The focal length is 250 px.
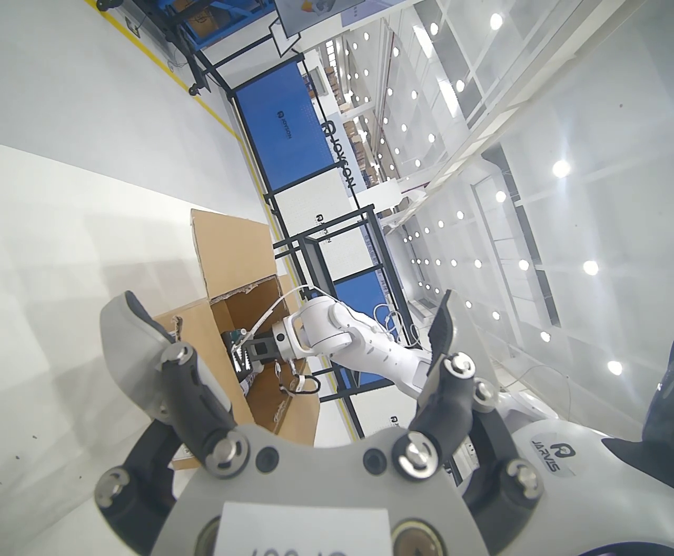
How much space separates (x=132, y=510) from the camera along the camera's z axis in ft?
0.198

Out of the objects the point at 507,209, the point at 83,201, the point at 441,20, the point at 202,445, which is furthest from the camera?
the point at 507,209

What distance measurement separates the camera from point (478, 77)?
12.387 ft

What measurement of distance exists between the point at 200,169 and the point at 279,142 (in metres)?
1.576

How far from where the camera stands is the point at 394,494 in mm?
53

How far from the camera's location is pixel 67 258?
1.028ft

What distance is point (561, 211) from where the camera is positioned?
3826 millimetres

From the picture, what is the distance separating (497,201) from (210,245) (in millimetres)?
5741

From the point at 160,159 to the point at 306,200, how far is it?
1.887 m

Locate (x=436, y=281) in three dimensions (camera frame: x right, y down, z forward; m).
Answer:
(2.890, -0.035, 6.331)

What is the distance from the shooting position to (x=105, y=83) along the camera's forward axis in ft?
4.223

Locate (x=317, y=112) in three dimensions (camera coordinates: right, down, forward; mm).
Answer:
(-56, -2253, 3276)

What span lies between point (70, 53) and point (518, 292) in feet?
21.394

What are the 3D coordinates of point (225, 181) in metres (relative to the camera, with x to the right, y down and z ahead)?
(-0.933, -0.971, 2.399)

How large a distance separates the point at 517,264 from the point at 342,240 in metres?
3.772

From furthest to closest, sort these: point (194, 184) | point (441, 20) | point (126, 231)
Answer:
point (441, 20), point (194, 184), point (126, 231)

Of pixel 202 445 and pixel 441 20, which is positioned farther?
pixel 441 20

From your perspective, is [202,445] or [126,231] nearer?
[202,445]

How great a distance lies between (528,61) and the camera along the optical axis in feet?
10.041

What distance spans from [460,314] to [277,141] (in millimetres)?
3709

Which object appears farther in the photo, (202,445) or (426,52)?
(426,52)

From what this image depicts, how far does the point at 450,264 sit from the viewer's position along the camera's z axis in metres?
6.204

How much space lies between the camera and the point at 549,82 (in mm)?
3349
